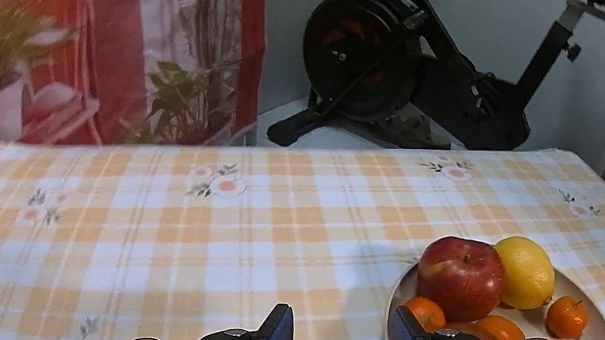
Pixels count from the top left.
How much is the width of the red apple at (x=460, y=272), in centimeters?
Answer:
The red apple at (x=460, y=272): about 6.4 centimeters.
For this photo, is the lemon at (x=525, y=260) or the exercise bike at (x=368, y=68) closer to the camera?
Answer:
The nearer one is the lemon.
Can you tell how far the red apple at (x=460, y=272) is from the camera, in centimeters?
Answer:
About 27.4 centimeters.
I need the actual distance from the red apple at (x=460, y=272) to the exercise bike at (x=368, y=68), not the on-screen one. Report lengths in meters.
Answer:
About 1.162 meters, straight-line.
